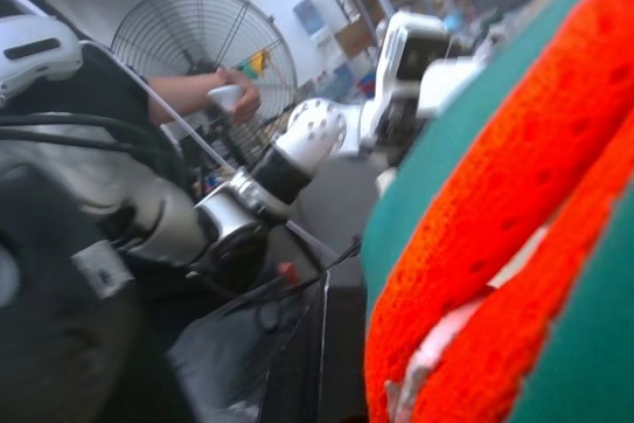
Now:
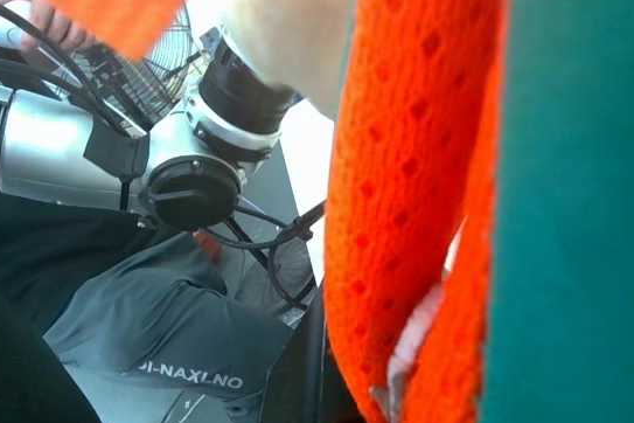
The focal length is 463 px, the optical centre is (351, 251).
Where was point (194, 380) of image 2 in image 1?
out of view
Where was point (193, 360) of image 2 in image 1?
hidden
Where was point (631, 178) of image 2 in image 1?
out of view
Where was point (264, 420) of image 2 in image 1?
on the gripper
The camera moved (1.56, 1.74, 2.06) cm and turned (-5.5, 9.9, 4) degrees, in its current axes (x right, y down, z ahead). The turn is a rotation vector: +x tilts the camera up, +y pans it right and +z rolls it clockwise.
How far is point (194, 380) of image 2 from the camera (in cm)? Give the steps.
In image 1: out of view, so can't triangulate
Depth by eye ~ 68.0 cm
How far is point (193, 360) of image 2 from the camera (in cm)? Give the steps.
In image 1: hidden, so can't triangulate
Depth by eye ~ 67.7 cm
